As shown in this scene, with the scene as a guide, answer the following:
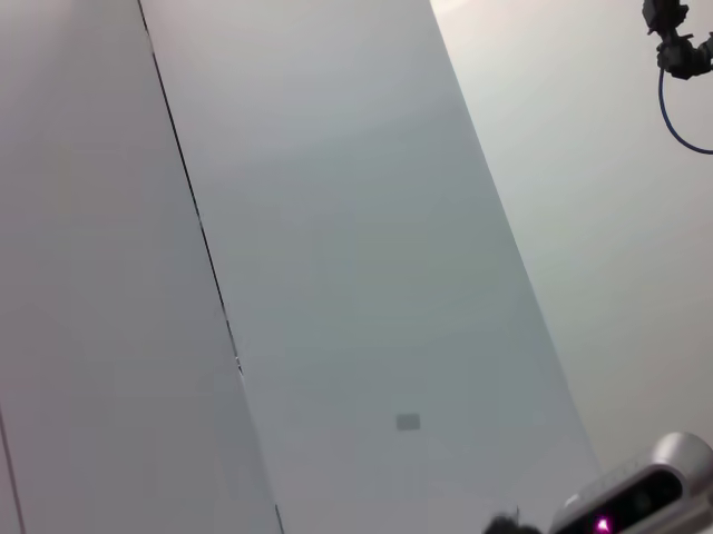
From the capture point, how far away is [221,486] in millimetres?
795

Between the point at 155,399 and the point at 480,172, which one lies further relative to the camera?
the point at 480,172

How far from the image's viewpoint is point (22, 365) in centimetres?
57.8

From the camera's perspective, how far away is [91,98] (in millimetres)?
820

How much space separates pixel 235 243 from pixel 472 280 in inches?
13.16

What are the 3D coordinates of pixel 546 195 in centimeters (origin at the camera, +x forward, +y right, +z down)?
(215.2, 62.2, -23.7)

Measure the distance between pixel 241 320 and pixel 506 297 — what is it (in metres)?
0.36

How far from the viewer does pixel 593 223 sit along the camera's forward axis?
2135mm

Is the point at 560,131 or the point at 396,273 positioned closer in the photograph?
the point at 396,273

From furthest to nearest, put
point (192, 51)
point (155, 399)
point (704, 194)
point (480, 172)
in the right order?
1. point (704, 194)
2. point (192, 51)
3. point (480, 172)
4. point (155, 399)

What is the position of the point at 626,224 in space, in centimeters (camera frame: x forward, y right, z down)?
(211.0, 85.4, -14.2)

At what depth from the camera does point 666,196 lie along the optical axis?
2.06 meters

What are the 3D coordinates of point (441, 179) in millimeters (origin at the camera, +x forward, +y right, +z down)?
(893, 121, -120)

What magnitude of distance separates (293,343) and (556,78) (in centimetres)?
154.0

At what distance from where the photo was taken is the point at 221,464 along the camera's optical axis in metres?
0.81

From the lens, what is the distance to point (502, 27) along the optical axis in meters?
2.15

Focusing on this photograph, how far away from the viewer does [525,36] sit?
2.13 metres

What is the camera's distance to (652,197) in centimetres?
207.5

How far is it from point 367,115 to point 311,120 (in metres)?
0.08

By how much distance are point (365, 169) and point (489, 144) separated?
1.35m

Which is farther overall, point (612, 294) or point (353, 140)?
point (612, 294)

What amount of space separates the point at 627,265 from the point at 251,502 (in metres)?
1.64

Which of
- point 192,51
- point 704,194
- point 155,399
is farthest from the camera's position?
point 704,194
